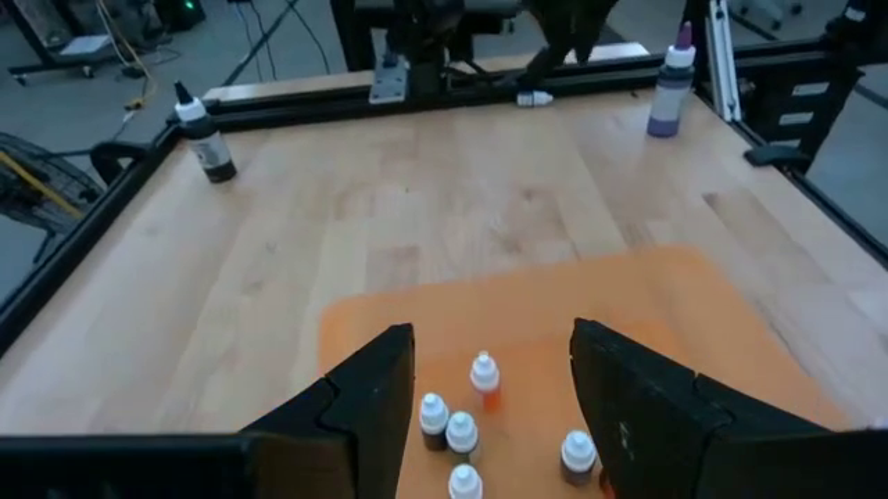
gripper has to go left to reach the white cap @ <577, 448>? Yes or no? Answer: No.
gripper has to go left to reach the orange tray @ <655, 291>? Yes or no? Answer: No.
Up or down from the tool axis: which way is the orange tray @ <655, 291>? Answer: Down.
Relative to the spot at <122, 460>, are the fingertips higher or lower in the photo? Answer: Higher.
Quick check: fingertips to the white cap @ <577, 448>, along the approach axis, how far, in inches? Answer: 3.3 inches.
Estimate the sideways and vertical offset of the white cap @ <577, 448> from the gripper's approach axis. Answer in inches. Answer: Right 2.2 inches and down 4.6 inches.
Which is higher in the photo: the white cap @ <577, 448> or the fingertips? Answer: The fingertips.
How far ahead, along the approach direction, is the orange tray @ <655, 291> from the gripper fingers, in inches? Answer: 9.0 inches.
